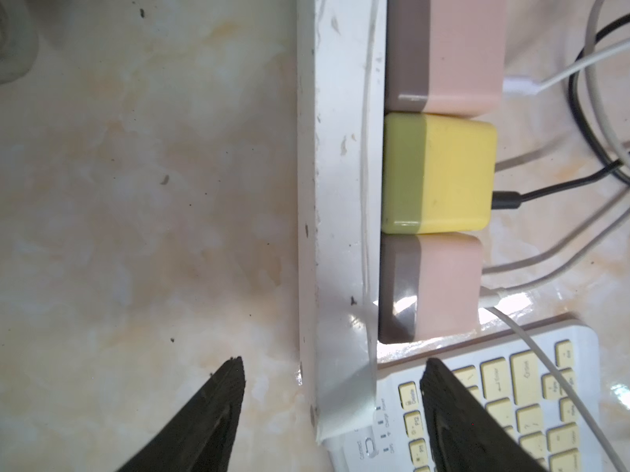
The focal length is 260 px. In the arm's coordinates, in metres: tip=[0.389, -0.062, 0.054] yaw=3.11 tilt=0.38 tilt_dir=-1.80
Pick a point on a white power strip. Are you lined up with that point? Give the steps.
White power strip: at (337, 163)
Going straight down, the gripper lands at: (329, 375)
Offset right in the picture ≈ 0.003 m
Offset up in the picture ≈ 0.070 m
Picture right, in the arm's axes = (cos(yaw), sin(yaw)) = (cos(3.11), sin(3.11)) = (-1.000, 0.032)
Picture up, in the arm's axes = (-sin(yaw), cos(yaw)) = (-0.032, -1.000)
Move = offset right × picture right + offset up × picture up = 0.003 × (-1.000, 0.032) + 0.070 × (-0.032, -1.000) = (-0.005, -0.070) m
Goal = tip + move = (0.389, -0.062) + (-0.005, -0.070) = (0.384, -0.132) m
Distance to move = √((-0.005)² + (-0.070)²) = 0.070 m
Lined up (within 0.02 m)? 0.070 ≥ 0.02, so no
